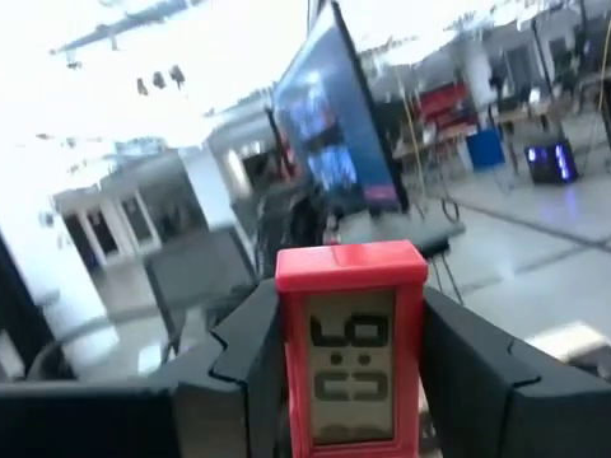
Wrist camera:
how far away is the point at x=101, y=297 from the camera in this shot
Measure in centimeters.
444.1 cm
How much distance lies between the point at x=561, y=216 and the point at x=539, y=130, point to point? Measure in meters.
1.965 m
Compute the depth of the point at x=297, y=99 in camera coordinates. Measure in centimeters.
115.1 cm
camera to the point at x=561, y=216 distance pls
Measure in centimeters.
373.0 cm
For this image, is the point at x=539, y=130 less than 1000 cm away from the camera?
yep
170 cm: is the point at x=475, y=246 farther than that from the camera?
yep
